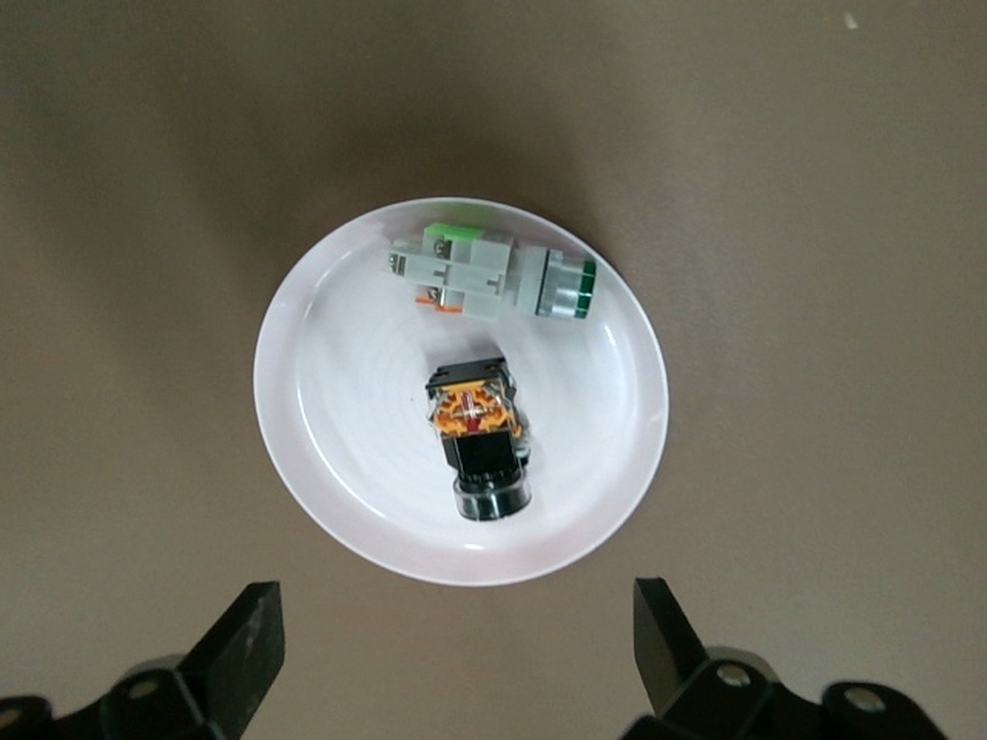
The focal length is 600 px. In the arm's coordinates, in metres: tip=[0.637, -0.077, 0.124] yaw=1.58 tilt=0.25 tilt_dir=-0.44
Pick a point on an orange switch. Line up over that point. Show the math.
Orange switch: at (480, 424)
Going straight down, the gripper lands at: (493, 438)
Offset right in the picture: about -0.006 m
Offset up in the picture: about 0.006 m
Picture right, in the arm's axes = (cos(yaw), sin(yaw)) = (cos(1.58), sin(1.58)) = (-0.009, 1.000)
Picture up, in the arm's axes = (-sin(yaw), cos(yaw)) = (-1.000, -0.009)
Move = offset right * picture right + offset up * picture up = -0.006 * (-0.009, 1.000) + 0.006 * (-1.000, -0.009) = (-0.006, -0.006) m
Goal = tip + move = (0.637, -0.077) + (-0.006, -0.006) = (0.631, -0.083) m
Distance to move = sqrt((-0.006)^2 + (-0.006)^2) = 0.008 m
Lined up to begin with (within 0.02 m)? 0.008 < 0.02, so yes
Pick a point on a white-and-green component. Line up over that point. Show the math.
White-and-green component: at (494, 278)
Going straight down, the gripper lands at: (493, 438)
Offset right in the picture: about 0.002 m
Offset up in the picture: about 0.070 m
Picture right, in the arm's axes = (cos(yaw), sin(yaw)) = (cos(1.58), sin(1.58)) = (-0.009, 1.000)
Picture up, in the arm's axes = (-sin(yaw), cos(yaw)) = (-1.000, -0.009)
Move = offset right * picture right + offset up * picture up = 0.002 * (-0.009, 1.000) + 0.070 * (-1.000, -0.009) = (-0.070, 0.001) m
Goal = tip + move = (0.637, -0.077) + (-0.070, 0.001) = (0.567, -0.076) m
Distance to move = sqrt((-0.070)^2 + 0.001^2) = 0.070 m
Lined up to begin with (within 0.02 m)? 0.070 >= 0.02, so no
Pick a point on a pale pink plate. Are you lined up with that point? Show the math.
Pale pink plate: at (301, 407)
Going straight down, the gripper lands at: (493, 438)
Offset right in the picture: about -0.095 m
Offset up in the picture: about 0.002 m
Picture right, in the arm's axes = (cos(yaw), sin(yaw)) = (cos(1.58), sin(1.58)) = (-0.009, 1.000)
Picture up, in the arm's axes = (-sin(yaw), cos(yaw)) = (-1.000, -0.009)
Move = offset right * picture right + offset up * picture up = -0.095 * (-0.009, 1.000) + 0.002 * (-1.000, -0.009) = (-0.001, -0.095) m
Goal = tip + move = (0.637, -0.077) + (-0.001, -0.095) = (0.636, -0.172) m
Distance to move = sqrt((-0.001)^2 + (-0.095)^2) = 0.095 m
Lined up (within 0.02 m)? 0.095 >= 0.02, so no
